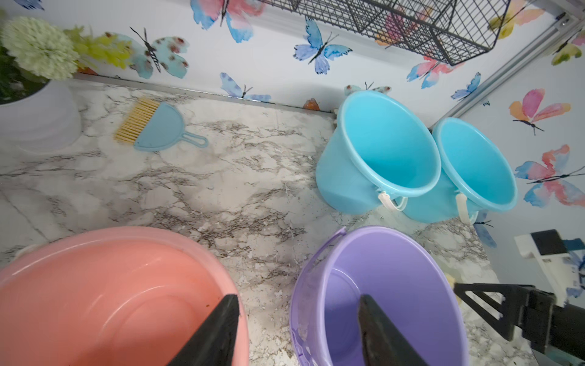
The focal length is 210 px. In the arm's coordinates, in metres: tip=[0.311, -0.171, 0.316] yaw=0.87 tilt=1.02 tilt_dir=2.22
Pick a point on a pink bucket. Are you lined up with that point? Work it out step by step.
Pink bucket: pixel (126, 233)
Spot straight below the gripper: (236, 308)
Offset right in the picture ≈ -0.118 m
Offset up in the picture ≈ 0.053 m
Picture right, in the arm's axes = (cos(yaw), sin(yaw)) = (cos(0.87), sin(0.87)) = (0.645, 0.764)
Picture up, in the arm's axes = (-sin(yaw), cos(yaw)) = (-0.764, 0.645)
Move = offset right × picture right + offset up × picture up = -0.118 × (0.645, 0.764) + 0.053 × (-0.764, 0.645) = (-0.117, -0.056) m
Target = tip + move = (0.311, -0.171) + (-0.117, -0.056) = (0.194, -0.227) m
Length of the move = √((-0.117)² + (-0.056)²) = 0.130 m
Lined up (within 0.02 m)? 0.130 ≥ 0.02, so no
